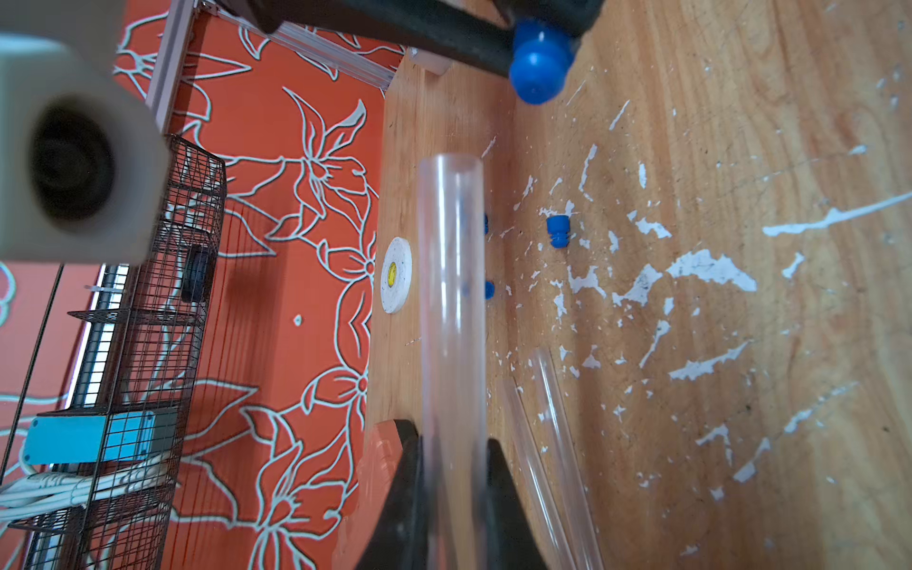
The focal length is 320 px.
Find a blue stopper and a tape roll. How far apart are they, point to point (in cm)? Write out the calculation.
Blue stopper: pixel (543, 50), depth ≈ 7.5 cm
Tape roll: pixel (397, 262), depth ≈ 53.5 cm
Gap across the image ≈ 13.0 cm
Depth gap = 53.5 - 7.5 = 46.0 cm
Distance = √(gap across the image² + depth gap²) = √(13.0² + 46.0²) = 47.8 cm
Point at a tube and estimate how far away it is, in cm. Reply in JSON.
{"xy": [457, 470], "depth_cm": 7.1}
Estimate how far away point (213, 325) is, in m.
0.551
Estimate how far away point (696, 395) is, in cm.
15.7
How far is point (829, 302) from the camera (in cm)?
12.3
